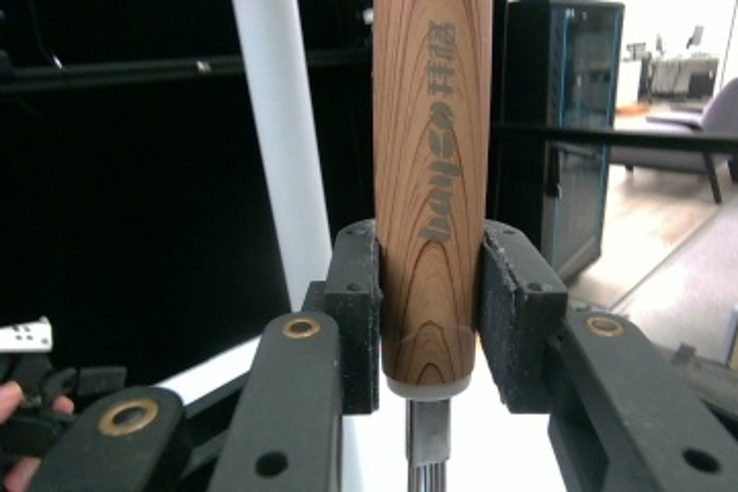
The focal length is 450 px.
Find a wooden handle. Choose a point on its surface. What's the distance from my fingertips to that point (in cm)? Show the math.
Where the fingertips would meet: pixel (436, 271), depth ~ 11.2 cm
Wooden handle: pixel (431, 185), depth ~ 8.9 cm
Ahead = object depth - fingertip depth = 8.9 - 11.2 = -2.3 cm
Right of the fingertips ~ -0.3 cm
Down from the fingertips ~ -1.8 cm
Total distance = sqrt(ahead**2 + right**2 + down**2) = sqrt((-2.3)**2 + (-0.3)**2 + (-1.8)**2) = 2.9 cm
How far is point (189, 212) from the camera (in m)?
1.105
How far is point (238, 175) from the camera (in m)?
1.169
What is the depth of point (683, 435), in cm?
5.2
